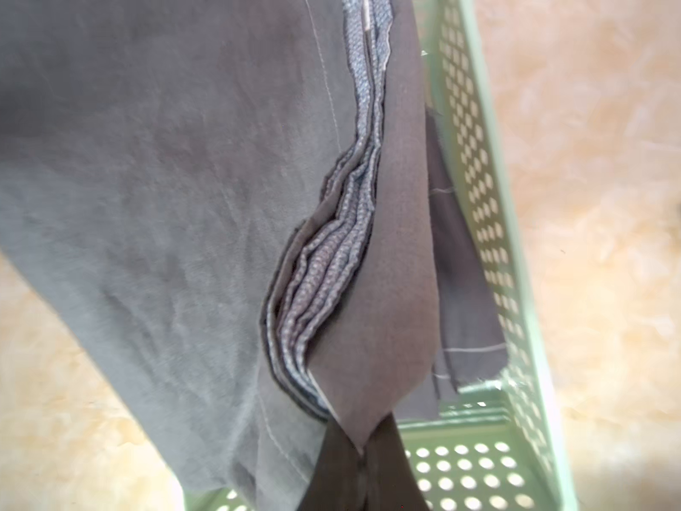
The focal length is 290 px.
Query: Between point (68, 468) and point (598, 33), which is nearer the lens?
Result: point (598, 33)
Query: what depth is point (157, 463) at
(Unit: m) Just the number.
Result: 0.309
Query: What's the camera's distance to point (667, 133) in m? Just the number.
Result: 0.209
Query: Camera distance of point (605, 176) in m? Just the number.
Result: 0.218
Query: Work out how far point (605, 176) is from point (626, 441). (Unit: m) Just the number.
Result: 0.193
Query: Can you measure point (598, 33) to point (413, 447) in m? Just the number.
Result: 0.351
Query: Depth estimate for point (413, 447), please. (Unit: m) Just the number.
Result: 0.229
